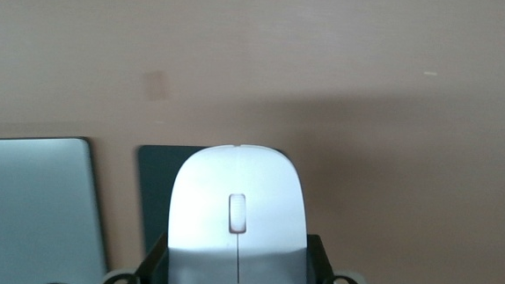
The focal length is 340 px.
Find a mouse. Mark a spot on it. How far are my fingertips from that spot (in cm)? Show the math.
Where the fingertips would meet: at (240, 250), depth: about 16.4 cm
Mouse: at (237, 236), depth: about 13.8 cm
Forward = object depth - fingertip depth = 13.8 - 16.4 = -2.6 cm
Right of the fingertips: about 0.1 cm
Down from the fingertips: about -1.6 cm
Distance = sqrt(forward^2 + right^2 + down^2) = sqrt((-2.6)^2 + 0.1^2 + (-1.6)^2) = 3.1 cm
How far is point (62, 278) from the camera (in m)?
0.400
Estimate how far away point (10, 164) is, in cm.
38.3
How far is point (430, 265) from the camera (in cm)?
33.9
